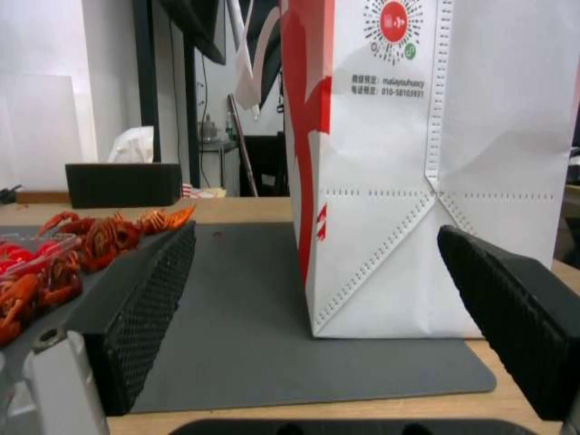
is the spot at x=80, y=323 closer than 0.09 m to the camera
Yes
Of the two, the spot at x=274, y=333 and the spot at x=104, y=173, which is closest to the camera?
spot at x=274, y=333
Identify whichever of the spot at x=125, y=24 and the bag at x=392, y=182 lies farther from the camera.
spot at x=125, y=24
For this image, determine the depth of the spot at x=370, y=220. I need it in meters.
0.234
